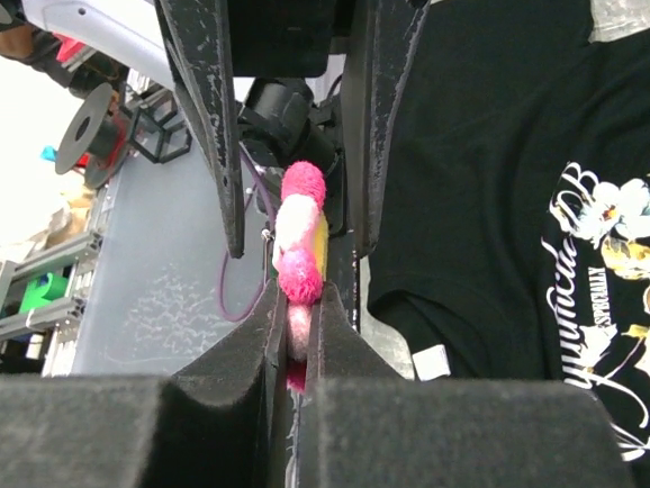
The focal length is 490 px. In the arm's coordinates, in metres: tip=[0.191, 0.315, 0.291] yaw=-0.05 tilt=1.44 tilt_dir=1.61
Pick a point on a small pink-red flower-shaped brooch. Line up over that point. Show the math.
Small pink-red flower-shaped brooch: at (299, 238)
Where the gripper would land: (535, 425)
Offset right in the image: about 0.014 m (measured parallel to the ground, though from here the point appears left of the landing spot)
Offset up in the image: about 0.004 m
Image right, in the arm's axes = (cos(yaw), sin(yaw)) = (cos(-0.05), sin(-0.05)) = (0.999, -0.050)
Image up, in the arm's axes = (-sin(yaw), cos(yaw)) = (0.050, 0.999)
Move = offset right * image right + offset up * image up = 0.014 * (0.999, -0.050) + 0.004 * (0.050, 0.999) = (0.014, 0.003) m
Goal = tip + move = (0.191, 0.315) + (0.014, 0.003) = (0.205, 0.318) m
Length of the move = sqrt(0.014^2 + 0.003^2) = 0.014 m
Lined up before moving (within 0.02 m)? 0.014 < 0.02, so yes
